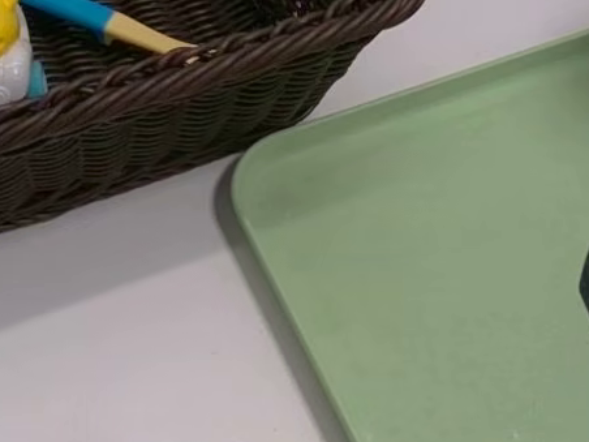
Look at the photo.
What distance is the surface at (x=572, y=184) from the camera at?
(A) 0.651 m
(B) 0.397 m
(B) 0.397 m
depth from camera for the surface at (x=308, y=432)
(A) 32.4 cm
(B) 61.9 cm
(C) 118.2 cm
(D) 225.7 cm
(A) 32.4 cm
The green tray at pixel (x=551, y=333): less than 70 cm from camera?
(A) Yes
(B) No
(A) Yes
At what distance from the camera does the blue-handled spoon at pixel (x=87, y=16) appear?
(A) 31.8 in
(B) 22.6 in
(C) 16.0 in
(C) 16.0 in
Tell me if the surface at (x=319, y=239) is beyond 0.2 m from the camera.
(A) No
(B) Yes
(B) Yes
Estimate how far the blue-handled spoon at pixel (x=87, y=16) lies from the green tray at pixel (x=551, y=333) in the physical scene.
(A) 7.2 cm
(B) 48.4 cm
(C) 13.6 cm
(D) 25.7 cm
(D) 25.7 cm
